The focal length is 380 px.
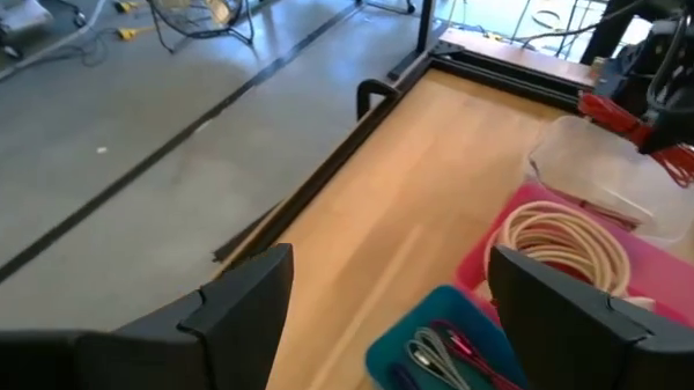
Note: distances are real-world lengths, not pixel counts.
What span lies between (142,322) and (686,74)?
0.476m

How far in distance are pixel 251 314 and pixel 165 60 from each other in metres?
2.731

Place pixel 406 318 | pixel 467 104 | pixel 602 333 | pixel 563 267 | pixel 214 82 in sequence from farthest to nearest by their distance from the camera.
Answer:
pixel 214 82 > pixel 467 104 > pixel 563 267 > pixel 406 318 > pixel 602 333

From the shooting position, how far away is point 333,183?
0.575 m

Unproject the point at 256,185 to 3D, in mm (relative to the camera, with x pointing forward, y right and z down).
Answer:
(1705, -409, -42)

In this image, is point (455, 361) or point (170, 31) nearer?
point (455, 361)

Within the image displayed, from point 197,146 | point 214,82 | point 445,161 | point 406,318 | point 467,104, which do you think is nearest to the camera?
point 406,318

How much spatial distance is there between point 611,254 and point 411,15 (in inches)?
106.89

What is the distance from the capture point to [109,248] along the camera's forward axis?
1512mm

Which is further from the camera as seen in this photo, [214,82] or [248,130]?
[214,82]

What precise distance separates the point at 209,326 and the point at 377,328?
398 millimetres

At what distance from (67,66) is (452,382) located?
9.542 feet

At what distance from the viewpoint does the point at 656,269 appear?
40.1 cm

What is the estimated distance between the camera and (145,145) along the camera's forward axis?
74.57 inches

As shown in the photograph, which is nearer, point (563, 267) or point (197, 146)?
point (563, 267)

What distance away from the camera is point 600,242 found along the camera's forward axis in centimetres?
41.6

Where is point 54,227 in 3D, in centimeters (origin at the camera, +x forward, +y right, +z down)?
(158.5, -122.7, 13.7)

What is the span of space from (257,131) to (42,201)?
3.279 feet

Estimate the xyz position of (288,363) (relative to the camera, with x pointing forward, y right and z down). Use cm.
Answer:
(41.0, -6.4, 18.5)

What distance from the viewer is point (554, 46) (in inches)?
89.85

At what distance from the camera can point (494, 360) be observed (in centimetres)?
38.3

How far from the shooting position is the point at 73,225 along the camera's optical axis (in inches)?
62.71

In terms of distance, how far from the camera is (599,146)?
60.9cm
